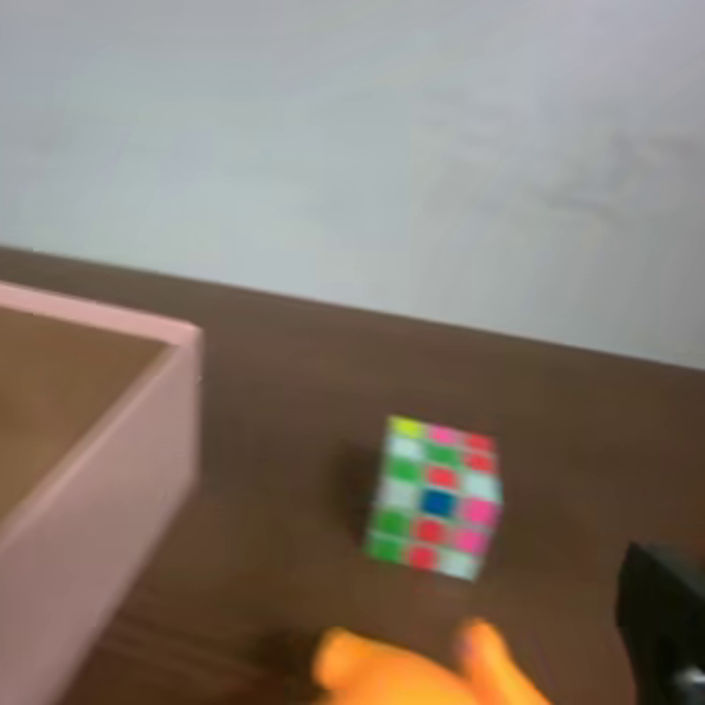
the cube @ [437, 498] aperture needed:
0.059 m
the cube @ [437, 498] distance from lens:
0.313 m
